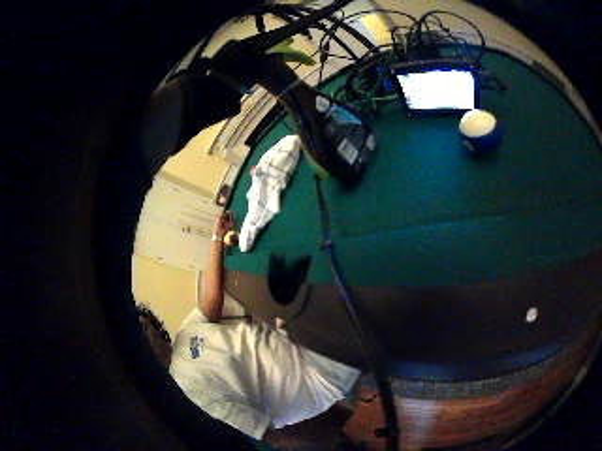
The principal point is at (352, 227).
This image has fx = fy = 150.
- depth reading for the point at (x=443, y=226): 11.0 cm
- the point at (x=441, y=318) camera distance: 9.1 cm
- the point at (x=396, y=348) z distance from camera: 10.1 cm
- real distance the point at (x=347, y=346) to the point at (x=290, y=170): 38.8 cm
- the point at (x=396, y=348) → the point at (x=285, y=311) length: 14.9 cm
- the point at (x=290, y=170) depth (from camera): 35.9 cm
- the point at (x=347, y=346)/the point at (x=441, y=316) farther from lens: The point at (x=347, y=346)
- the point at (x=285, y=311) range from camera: 17.6 cm
